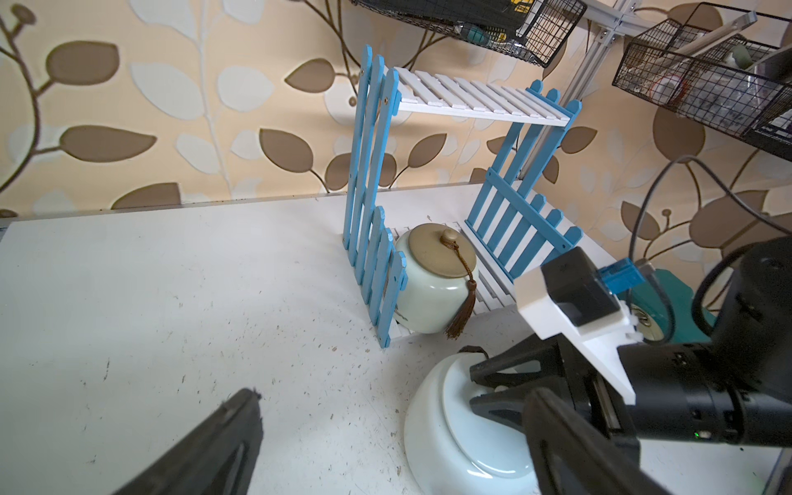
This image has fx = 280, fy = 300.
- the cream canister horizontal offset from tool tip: 47 millimetres to the right
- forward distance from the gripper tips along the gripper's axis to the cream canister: 224 millimetres
